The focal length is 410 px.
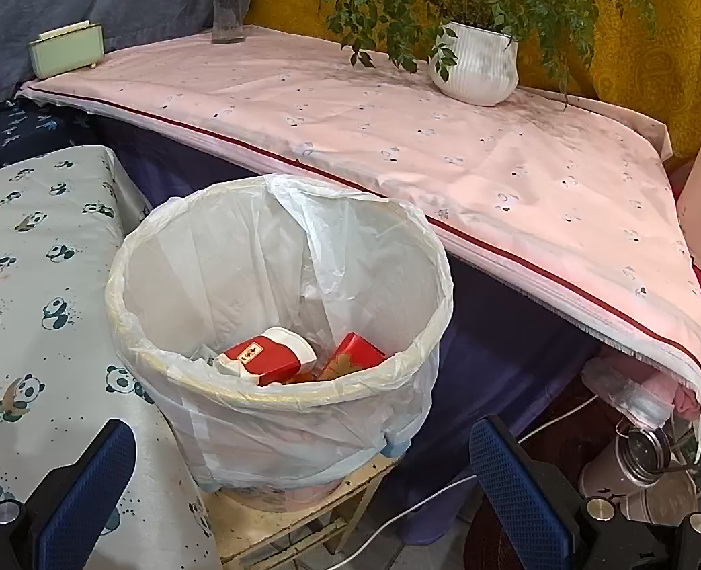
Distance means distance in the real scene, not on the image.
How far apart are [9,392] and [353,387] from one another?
0.209 metres

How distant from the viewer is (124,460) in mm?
87

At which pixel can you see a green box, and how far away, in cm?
(66, 48), 70.1 cm

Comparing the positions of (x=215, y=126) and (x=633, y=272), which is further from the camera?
(x=215, y=126)

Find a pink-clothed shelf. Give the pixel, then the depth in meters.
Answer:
(402, 138), 0.457 meters

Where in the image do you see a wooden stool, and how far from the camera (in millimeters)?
(302, 521), 397 millimeters

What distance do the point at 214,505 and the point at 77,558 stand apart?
1.226 ft

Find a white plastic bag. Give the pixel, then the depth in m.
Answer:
[234,259], 0.406 m

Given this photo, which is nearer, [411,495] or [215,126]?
[215,126]

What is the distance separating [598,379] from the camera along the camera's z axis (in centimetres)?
37.7

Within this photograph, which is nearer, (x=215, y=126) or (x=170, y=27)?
(x=215, y=126)

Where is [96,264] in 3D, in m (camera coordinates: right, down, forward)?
(-0.196, -0.018, 0.282)

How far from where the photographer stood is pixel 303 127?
434 mm

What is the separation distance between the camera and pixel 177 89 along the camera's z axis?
0.513m

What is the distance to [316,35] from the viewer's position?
1.058 meters

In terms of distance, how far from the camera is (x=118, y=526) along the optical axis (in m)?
0.146

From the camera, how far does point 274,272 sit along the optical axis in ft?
1.390

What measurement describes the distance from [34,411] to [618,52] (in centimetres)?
99.2

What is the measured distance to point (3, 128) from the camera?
658 mm

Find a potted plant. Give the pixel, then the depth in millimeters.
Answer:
[476, 64], 584 millimeters

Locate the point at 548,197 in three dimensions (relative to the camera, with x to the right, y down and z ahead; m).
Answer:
(0.203, -0.090, 0.386)

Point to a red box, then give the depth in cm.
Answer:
[355, 353], 36.9 cm

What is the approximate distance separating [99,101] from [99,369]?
21.69 inches
